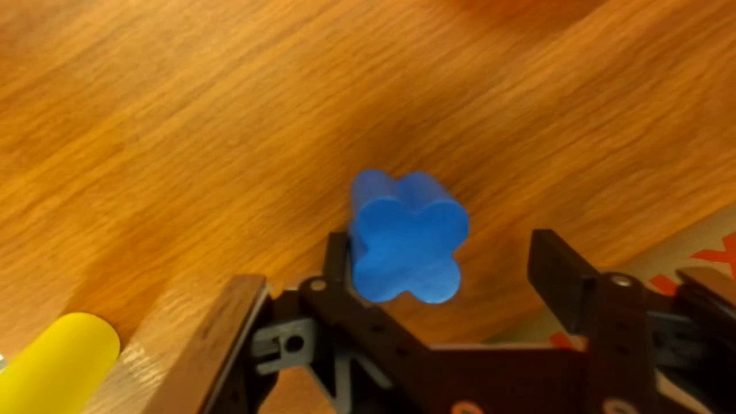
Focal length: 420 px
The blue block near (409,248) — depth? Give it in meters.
Its depth is about 0.140 m.
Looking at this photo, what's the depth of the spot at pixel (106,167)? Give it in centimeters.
Estimated at 16.3 cm.
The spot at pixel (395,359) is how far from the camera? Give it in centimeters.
The depth is 8.4 cm.
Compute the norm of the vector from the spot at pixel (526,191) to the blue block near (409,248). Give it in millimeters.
Around 65 mm.
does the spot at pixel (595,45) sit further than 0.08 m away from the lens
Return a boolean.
true
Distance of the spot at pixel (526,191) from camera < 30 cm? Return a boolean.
true
